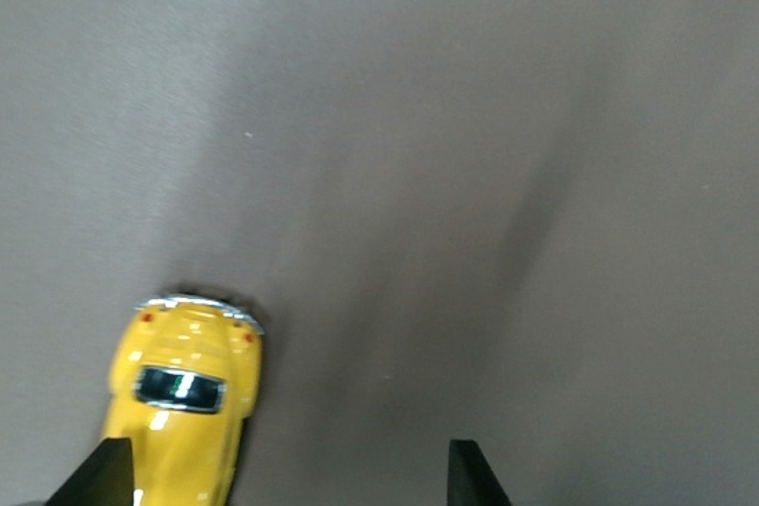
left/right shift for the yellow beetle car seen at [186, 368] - 0.03 m left
